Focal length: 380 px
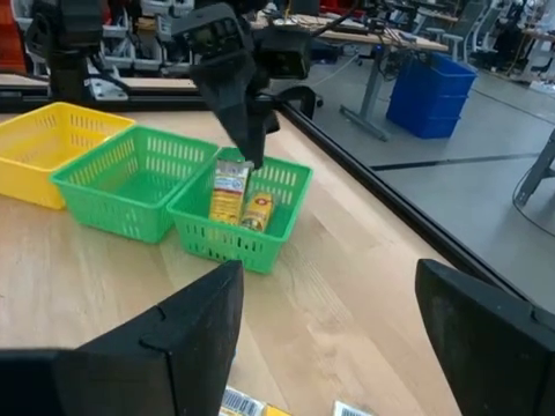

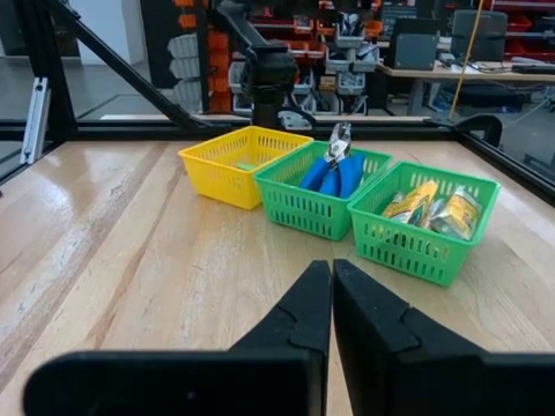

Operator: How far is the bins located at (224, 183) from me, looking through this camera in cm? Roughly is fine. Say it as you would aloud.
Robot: Forty-five centimetres.
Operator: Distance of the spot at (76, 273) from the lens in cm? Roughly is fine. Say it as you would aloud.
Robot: Thirty-five centimetres.
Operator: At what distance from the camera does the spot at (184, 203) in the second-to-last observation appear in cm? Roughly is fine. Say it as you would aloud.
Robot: Thirty-seven centimetres.
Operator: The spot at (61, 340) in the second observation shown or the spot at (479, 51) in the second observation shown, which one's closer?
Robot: The spot at (61, 340) in the second observation shown.
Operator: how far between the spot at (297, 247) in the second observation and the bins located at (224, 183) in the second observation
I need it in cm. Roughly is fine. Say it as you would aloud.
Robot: Thirteen centimetres.
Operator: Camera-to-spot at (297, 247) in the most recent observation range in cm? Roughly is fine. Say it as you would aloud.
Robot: Thirty-eight centimetres.
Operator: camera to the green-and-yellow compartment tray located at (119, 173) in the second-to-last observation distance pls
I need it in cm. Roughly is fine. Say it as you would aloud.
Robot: Forty-five centimetres.
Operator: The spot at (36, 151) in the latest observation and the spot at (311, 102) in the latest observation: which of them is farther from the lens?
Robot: The spot at (311, 102) in the latest observation.
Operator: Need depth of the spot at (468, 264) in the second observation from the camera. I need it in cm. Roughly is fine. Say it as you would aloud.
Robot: Thirty-six centimetres.
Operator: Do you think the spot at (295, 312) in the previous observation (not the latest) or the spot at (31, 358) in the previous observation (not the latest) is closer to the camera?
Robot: The spot at (31, 358) in the previous observation (not the latest).
